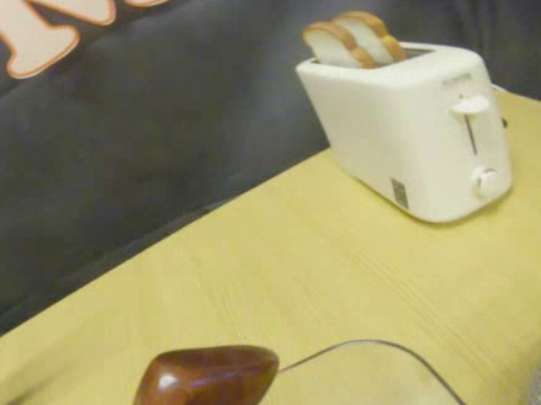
The picture puts the point at [59, 243] at a depth of 56.5 centimetres.
The range from the camera to the point at [286, 166] is 66.6 centimetres.
The depth of the point at [53, 299] is 58.5 centimetres.
